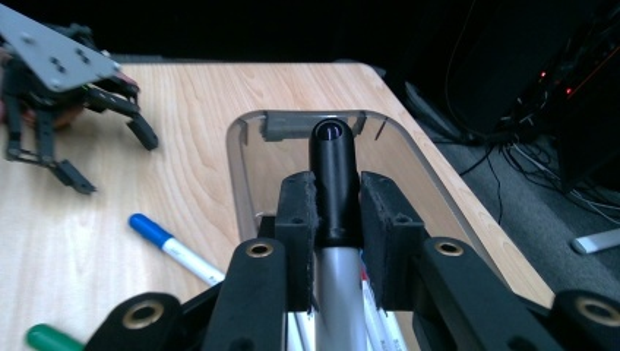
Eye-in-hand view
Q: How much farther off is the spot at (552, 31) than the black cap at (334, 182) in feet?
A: 3.6
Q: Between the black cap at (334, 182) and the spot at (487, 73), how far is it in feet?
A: 5.2
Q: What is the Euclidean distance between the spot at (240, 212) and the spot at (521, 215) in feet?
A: 5.1
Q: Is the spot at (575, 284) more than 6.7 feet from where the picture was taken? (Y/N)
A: N.
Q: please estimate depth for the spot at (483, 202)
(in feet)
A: 4.6
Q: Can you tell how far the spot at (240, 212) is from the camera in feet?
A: 0.6
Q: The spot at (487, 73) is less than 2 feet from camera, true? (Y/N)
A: N.
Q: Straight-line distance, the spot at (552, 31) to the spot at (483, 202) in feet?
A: 2.3
